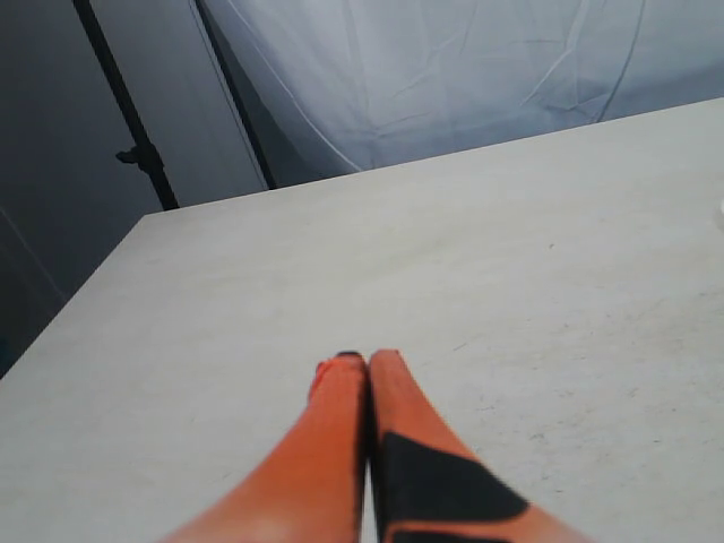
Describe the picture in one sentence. An orange and black gripper points out over a nearly empty, pale tabletop, with grey sheeting and a dark pole behind it.
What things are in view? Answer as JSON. ["pale tabletop", "orange and black gripper", "dark pole", "grey sheeting"]
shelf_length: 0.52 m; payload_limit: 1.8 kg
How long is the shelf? 0.52 m
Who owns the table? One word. Unknown
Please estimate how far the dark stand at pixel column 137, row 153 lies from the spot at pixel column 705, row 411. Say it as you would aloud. Seventy-six centimetres
